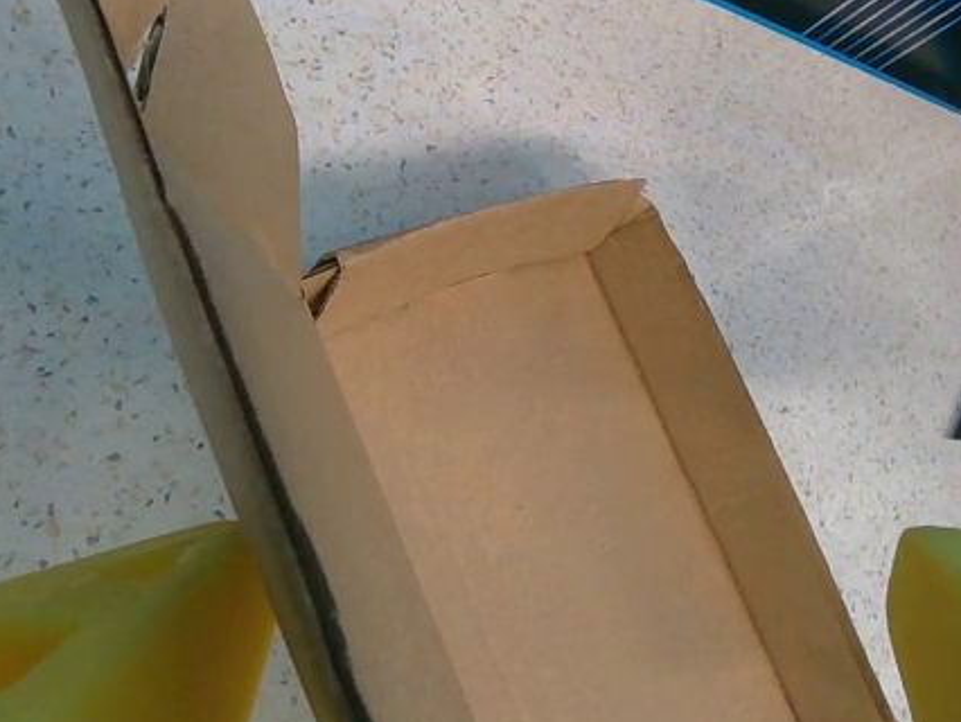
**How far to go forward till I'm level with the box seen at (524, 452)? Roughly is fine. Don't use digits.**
Two hundred ten millimetres.

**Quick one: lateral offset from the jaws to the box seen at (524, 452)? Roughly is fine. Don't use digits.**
Left by twenty-three millimetres.

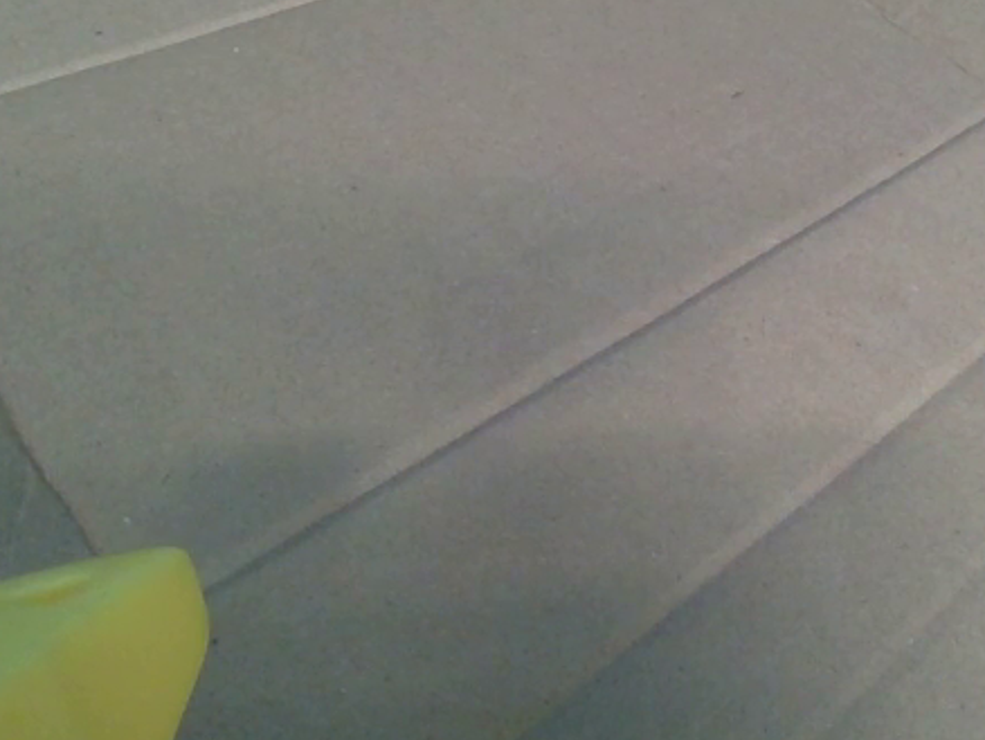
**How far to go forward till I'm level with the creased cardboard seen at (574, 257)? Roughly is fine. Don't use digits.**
One hundred twenty-six millimetres.

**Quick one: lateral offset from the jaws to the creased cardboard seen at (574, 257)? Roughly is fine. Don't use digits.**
Left by fourteen millimetres.

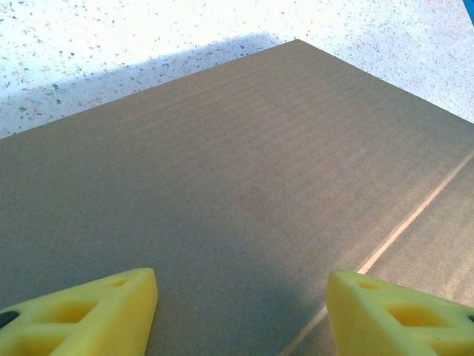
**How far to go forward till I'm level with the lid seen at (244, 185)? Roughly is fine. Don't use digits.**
Fifty millimetres.

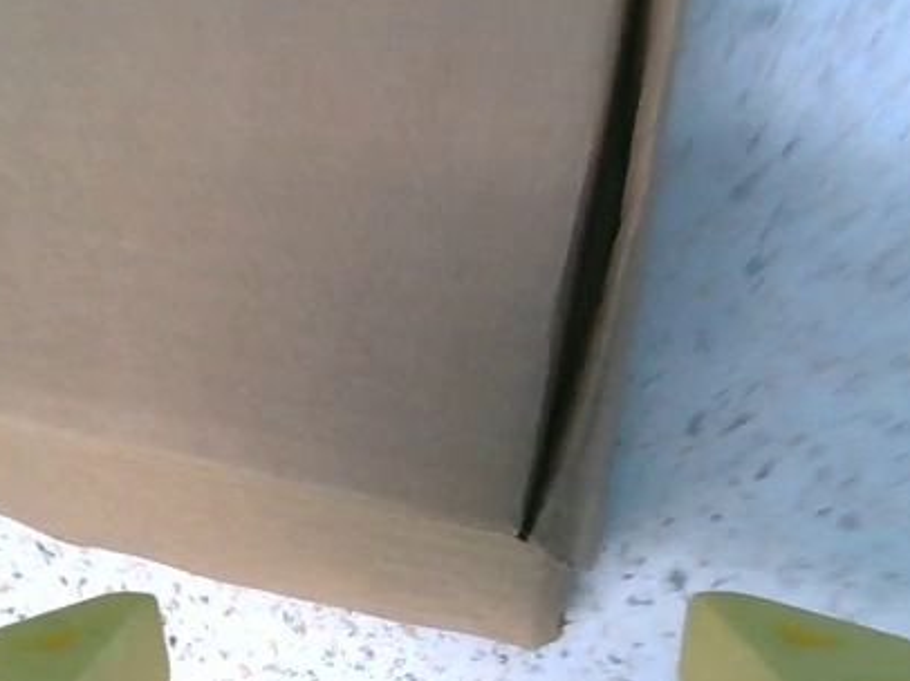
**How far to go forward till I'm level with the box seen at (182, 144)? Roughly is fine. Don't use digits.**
Ninety-eight millimetres.

